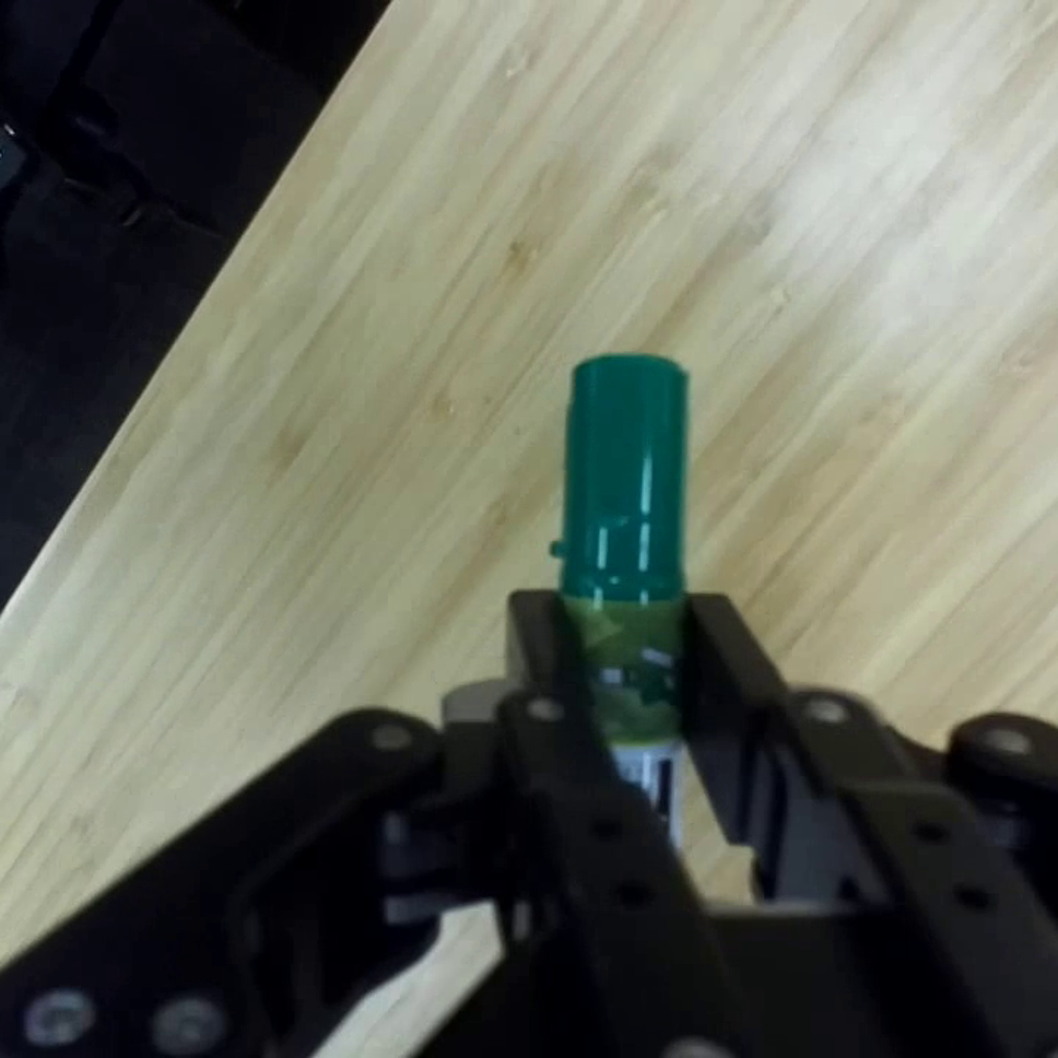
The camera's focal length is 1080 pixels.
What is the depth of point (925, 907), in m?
0.087
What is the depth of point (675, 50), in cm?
24.4
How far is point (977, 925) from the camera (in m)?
0.085
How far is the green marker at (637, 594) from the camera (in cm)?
15.0
